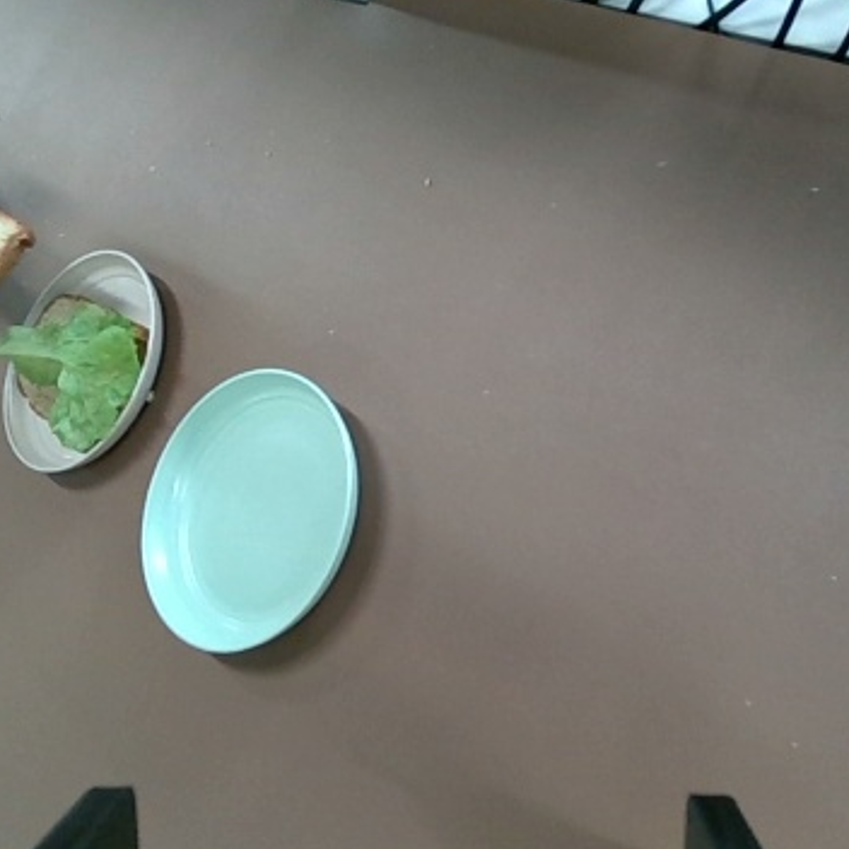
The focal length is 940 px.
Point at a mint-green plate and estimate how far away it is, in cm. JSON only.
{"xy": [252, 493], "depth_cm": 66.7}
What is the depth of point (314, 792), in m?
0.584
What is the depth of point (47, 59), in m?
1.014
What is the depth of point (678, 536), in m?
0.499
